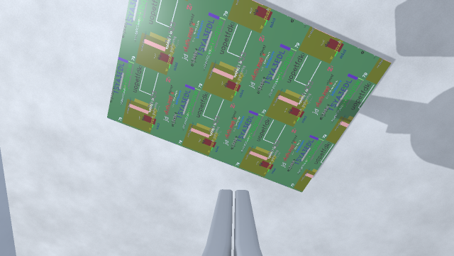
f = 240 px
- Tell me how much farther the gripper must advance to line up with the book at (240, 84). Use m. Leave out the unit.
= 0.141
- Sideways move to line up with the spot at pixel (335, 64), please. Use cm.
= 8.0 right
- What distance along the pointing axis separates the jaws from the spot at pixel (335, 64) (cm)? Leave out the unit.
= 13.9
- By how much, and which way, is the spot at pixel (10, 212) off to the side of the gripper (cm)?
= 32.2 left
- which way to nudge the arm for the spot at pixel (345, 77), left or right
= right
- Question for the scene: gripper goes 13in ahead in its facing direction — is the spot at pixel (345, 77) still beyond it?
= Nope.
